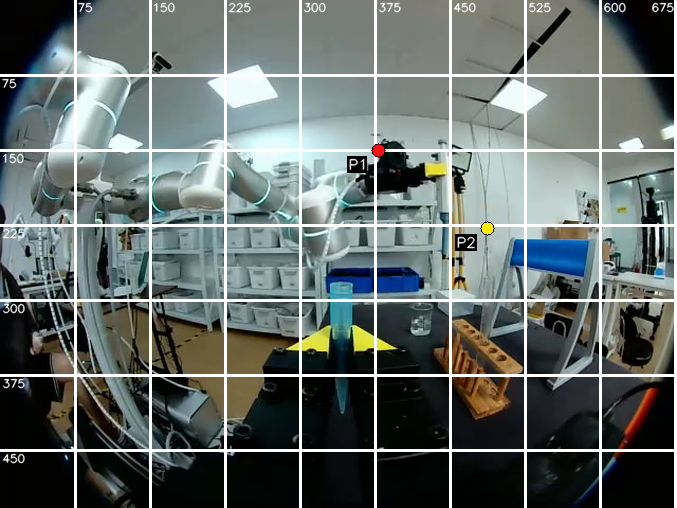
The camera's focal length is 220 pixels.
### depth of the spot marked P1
Around 2.52 m.

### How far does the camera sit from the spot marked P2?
Around 2.42 m.

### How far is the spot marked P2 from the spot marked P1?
Around 1.70 m.

